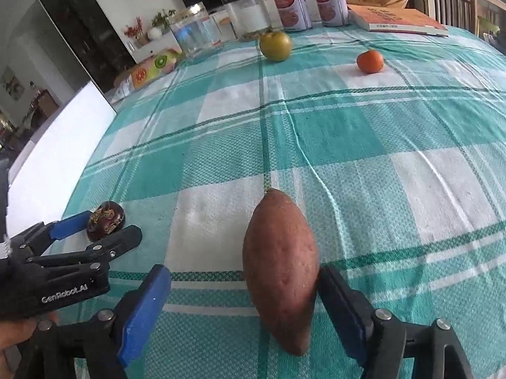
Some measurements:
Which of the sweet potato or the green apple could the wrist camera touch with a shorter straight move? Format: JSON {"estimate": "the sweet potato"}
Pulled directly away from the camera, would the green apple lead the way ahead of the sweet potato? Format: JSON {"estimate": "yes"}
